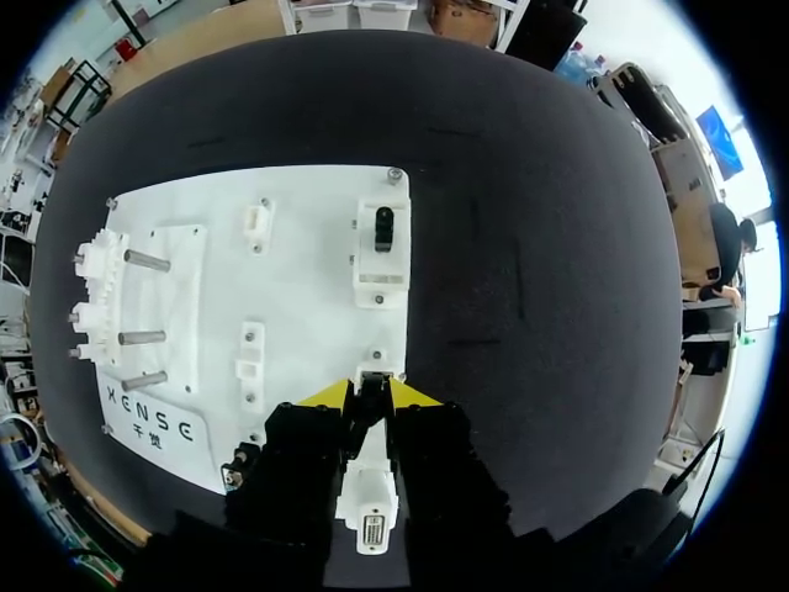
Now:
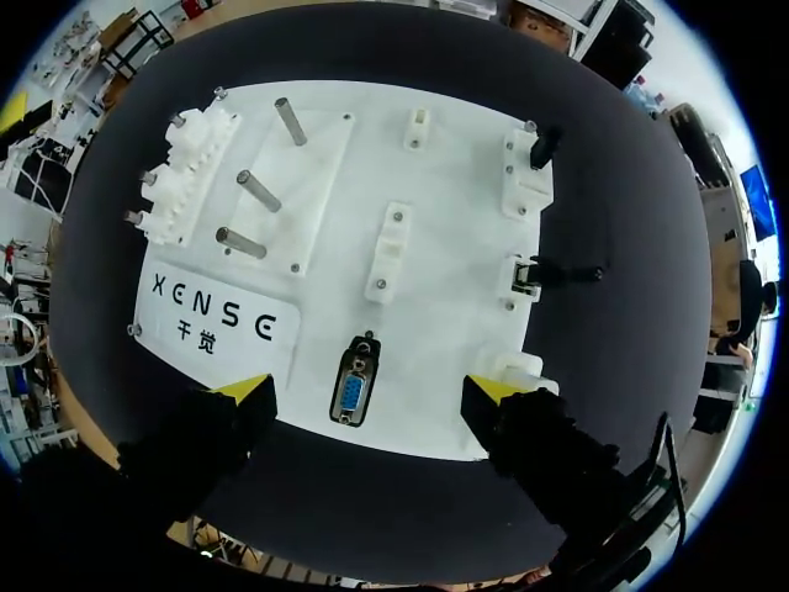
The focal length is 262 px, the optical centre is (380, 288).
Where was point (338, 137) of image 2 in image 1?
[193, 256]
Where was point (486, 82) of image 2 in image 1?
[351, 123]
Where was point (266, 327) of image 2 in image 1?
[186, 431]
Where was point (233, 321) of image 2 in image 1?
[165, 426]
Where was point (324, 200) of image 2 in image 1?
[194, 326]
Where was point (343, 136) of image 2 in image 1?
[197, 253]
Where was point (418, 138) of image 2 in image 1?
[258, 243]
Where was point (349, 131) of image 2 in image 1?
[202, 245]
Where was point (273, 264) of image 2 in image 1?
[174, 386]
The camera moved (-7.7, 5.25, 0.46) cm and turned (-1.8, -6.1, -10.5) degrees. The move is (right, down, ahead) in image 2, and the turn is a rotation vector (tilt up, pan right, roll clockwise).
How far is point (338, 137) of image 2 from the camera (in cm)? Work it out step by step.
Match in image 1: (193, 256)
Lens distortion: too large to triangulate
Estimated depth ≈ 15.1 cm
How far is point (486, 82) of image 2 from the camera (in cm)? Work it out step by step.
Match in image 1: (351, 123)
Lens distortion: too large to triangulate
Estimated depth ≈ 16.8 cm
